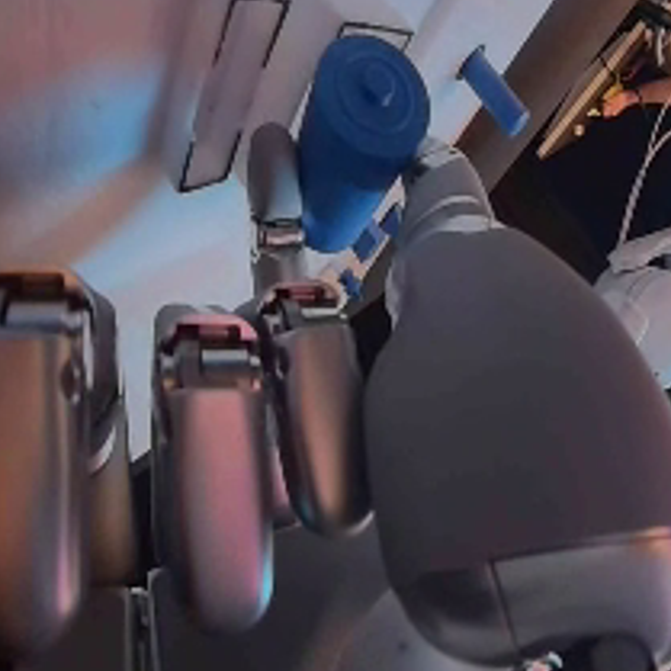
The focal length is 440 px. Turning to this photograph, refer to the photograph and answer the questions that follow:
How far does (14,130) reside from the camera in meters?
0.08

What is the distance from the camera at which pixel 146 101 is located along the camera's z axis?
102 millimetres

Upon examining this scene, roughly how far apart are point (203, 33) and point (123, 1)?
2.1cm

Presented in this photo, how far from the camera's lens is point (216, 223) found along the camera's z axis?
0.17 metres

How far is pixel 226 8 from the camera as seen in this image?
8.4 cm

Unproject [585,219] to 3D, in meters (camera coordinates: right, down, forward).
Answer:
(1.528, -0.535, 2.311)

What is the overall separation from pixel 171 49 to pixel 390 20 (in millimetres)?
67

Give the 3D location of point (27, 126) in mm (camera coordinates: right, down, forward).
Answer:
(-73, -36, 81)

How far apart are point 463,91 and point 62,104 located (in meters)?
0.23

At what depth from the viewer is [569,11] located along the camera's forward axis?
29.5cm

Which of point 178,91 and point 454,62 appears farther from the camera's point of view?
point 454,62

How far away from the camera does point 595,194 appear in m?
2.25

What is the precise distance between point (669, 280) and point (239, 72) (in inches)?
13.59

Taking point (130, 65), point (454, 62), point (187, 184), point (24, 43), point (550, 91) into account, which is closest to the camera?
point (24, 43)

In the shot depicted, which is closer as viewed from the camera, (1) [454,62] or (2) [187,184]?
(2) [187,184]

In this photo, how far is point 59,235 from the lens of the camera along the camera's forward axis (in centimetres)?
11.3

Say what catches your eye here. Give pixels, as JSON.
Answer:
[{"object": "short blue plastic cylinder", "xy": [361, 126]}]

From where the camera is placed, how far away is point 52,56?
74 mm
